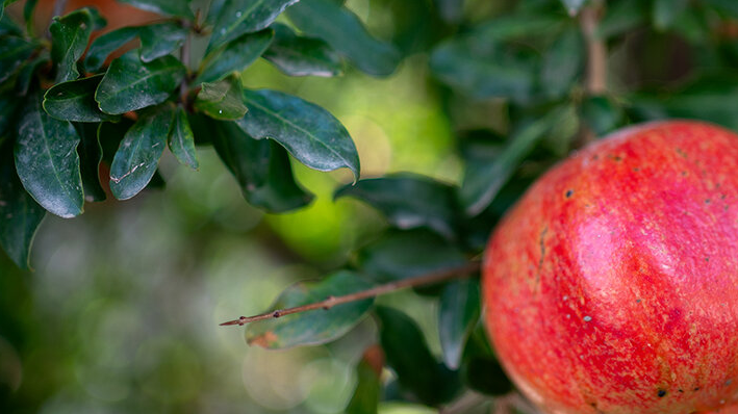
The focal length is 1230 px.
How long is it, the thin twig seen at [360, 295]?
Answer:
7.5 centimetres
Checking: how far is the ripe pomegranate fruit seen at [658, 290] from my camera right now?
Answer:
28.9 centimetres
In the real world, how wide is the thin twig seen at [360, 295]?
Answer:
0.2 centimetres
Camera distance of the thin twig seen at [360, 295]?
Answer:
33.2 centimetres
